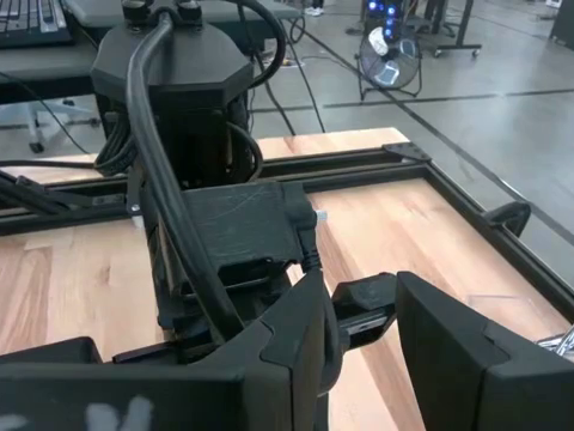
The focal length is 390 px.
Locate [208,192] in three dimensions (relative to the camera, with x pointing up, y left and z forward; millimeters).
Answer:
(9, 29, 147)

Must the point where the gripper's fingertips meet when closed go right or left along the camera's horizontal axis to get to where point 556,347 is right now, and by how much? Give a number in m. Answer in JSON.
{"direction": "right", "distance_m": 0.164}

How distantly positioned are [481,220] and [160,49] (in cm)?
44.8

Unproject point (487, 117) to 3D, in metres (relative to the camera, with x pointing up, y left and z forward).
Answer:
(0.775, -1.591, 2.927)

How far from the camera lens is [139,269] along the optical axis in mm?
427

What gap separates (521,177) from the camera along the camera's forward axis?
2228 mm

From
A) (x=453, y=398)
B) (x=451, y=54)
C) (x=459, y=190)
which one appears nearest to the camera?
(x=453, y=398)

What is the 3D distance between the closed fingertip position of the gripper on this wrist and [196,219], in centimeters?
6.5

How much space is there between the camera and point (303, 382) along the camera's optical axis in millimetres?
68

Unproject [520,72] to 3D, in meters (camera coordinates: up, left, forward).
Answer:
(1.483, -2.421, 3.775)

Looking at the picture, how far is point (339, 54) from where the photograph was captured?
3845 millimetres

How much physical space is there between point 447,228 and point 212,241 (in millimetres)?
426

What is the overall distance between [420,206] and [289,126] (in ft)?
6.97

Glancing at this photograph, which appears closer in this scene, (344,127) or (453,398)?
(453,398)

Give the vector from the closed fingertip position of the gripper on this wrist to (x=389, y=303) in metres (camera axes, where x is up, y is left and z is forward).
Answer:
(-0.024, -0.030, 0.079)

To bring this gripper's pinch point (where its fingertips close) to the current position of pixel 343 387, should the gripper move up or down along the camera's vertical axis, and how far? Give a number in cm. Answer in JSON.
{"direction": "down", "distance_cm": 12.5}

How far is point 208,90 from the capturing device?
0.17 metres

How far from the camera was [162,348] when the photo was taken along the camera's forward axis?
17.0cm

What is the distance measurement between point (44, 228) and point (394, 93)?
320.0 centimetres

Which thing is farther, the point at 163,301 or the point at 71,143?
the point at 71,143

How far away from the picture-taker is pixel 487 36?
4760 millimetres

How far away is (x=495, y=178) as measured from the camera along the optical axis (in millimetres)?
2188

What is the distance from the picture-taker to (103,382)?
1.45 inches

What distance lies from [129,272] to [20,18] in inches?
29.32

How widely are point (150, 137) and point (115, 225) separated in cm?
39.6

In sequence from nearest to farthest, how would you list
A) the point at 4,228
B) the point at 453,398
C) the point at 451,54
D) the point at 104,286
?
the point at 453,398, the point at 104,286, the point at 4,228, the point at 451,54

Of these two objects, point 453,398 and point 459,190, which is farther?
point 459,190
